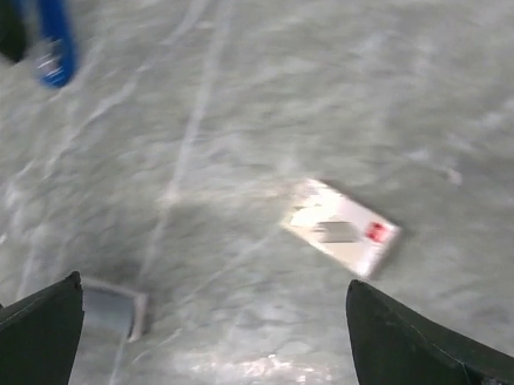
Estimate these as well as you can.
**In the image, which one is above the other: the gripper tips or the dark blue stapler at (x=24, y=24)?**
the dark blue stapler at (x=24, y=24)

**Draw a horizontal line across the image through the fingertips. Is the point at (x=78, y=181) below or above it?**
above

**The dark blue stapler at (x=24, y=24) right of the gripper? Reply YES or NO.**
NO

